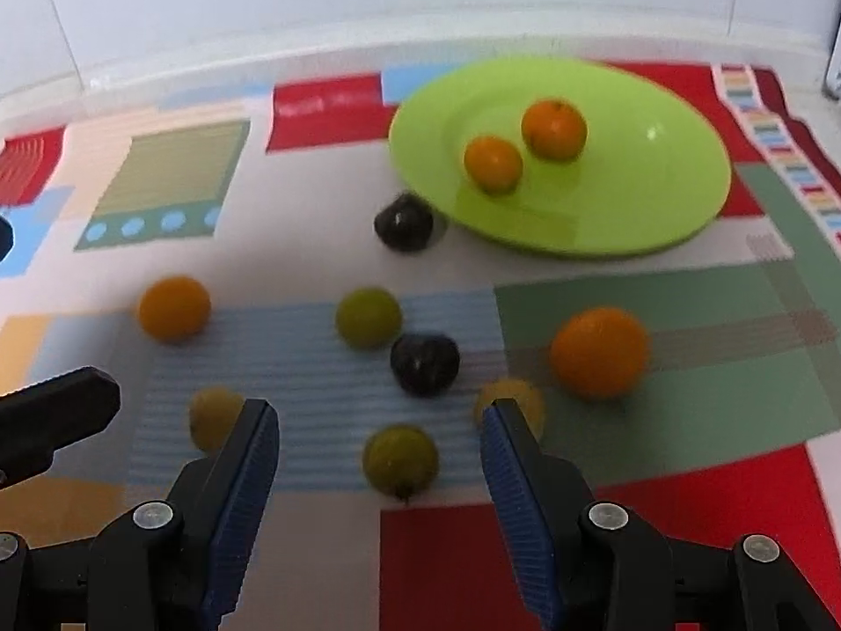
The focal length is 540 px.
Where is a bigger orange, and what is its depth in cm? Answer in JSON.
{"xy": [598, 354], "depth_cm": 18.9}
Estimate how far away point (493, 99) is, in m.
0.369
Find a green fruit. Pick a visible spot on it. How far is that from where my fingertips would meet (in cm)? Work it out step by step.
Where the fingertips would meet: at (383, 415), depth ≈ 12.9 cm
Green fruit: at (369, 314), depth ≈ 22.9 cm
Ahead = object depth - fingertip depth = 22.9 - 12.9 = 10.0 cm
Right of the fingertips ≈ -0.6 cm
Down from the fingertips ≈ -1.6 cm
Total distance = √(ahead² + right² + down²) = √(10.0² + (-0.6)² + (-1.6)²) = 10.1 cm
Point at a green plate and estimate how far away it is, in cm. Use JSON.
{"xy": [652, 175], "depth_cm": 29.6}
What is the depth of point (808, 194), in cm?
28.1
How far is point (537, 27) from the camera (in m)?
0.380
